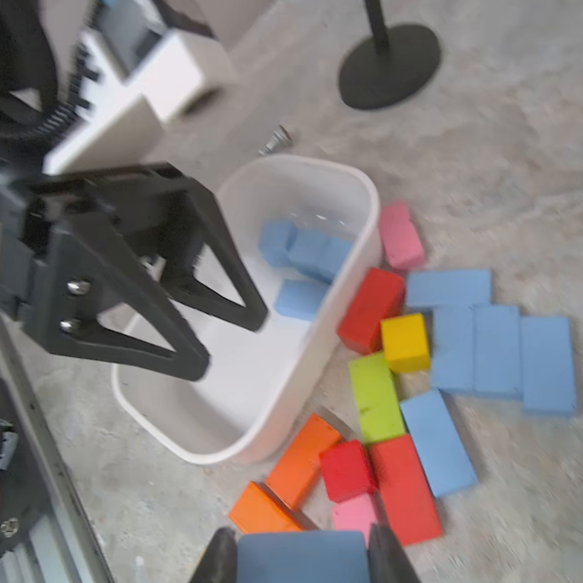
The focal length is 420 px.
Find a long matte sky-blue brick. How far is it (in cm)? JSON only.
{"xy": [551, 395], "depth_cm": 26.8}
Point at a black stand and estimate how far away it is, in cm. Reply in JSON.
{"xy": [391, 65], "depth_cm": 46.9}
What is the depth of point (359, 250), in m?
0.31
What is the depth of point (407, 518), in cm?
26.9
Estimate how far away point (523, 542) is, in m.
0.25
